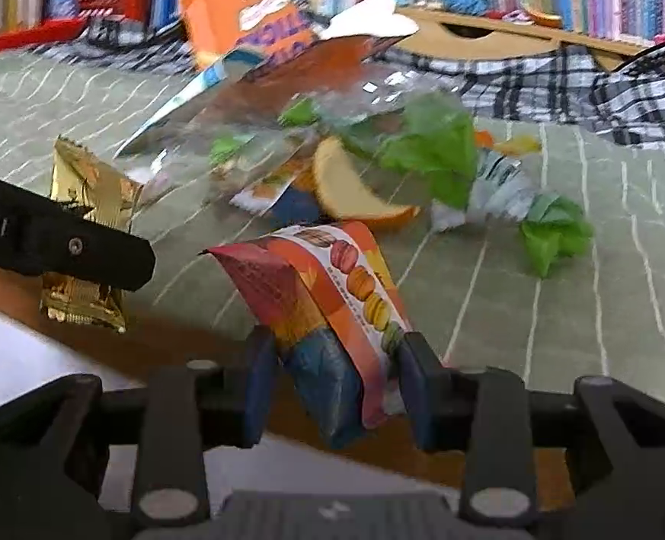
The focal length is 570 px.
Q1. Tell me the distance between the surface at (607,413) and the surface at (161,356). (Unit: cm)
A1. roughly 18.2 centimeters

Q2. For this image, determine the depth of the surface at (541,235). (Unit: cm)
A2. roughly 24.8 centimeters

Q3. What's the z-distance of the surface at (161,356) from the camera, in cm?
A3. roughly 22.2 centimeters

